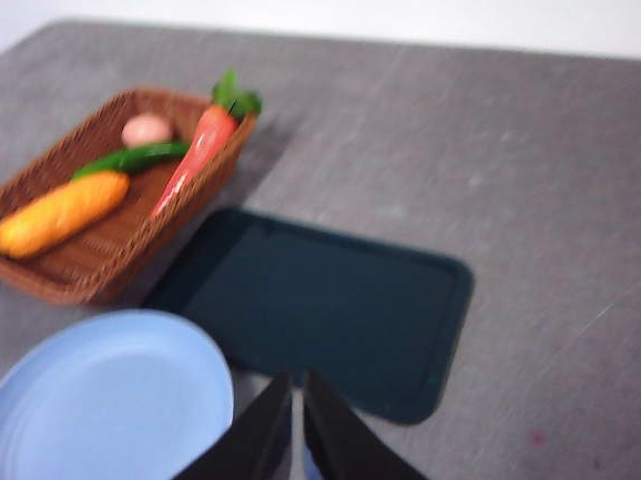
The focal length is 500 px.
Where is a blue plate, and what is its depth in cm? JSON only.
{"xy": [99, 417], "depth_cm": 39.2}
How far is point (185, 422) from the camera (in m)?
0.380
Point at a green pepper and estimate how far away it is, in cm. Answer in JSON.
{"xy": [131, 159], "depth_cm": 55.4}
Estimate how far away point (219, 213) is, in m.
0.524
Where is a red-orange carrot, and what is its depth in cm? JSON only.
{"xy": [190, 167], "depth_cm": 50.2}
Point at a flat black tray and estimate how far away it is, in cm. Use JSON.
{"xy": [321, 310], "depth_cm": 42.7}
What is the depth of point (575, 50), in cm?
65.1
